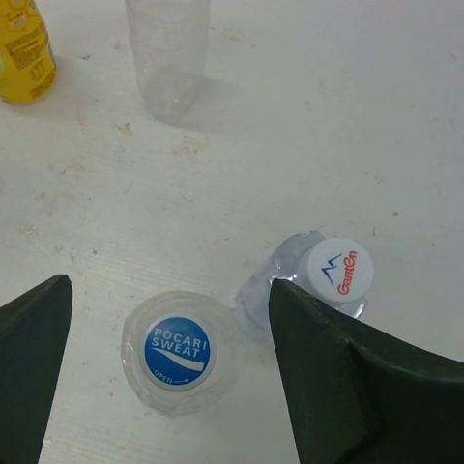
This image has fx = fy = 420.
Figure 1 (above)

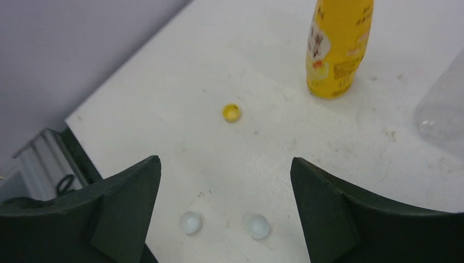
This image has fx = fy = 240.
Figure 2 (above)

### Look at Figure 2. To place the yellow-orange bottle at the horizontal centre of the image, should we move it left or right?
Left.

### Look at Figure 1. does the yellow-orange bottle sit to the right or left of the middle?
Left.

